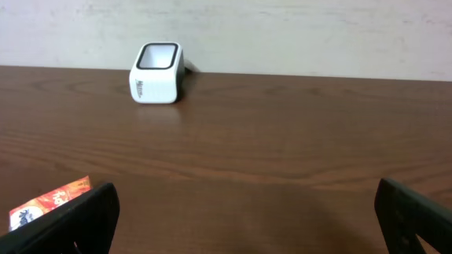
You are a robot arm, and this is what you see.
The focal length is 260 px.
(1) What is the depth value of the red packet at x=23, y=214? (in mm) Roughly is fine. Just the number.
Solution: 251
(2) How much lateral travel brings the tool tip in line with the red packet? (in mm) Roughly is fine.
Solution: 218 to the left
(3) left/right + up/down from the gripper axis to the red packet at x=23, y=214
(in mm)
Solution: 218 to the left, 126 down
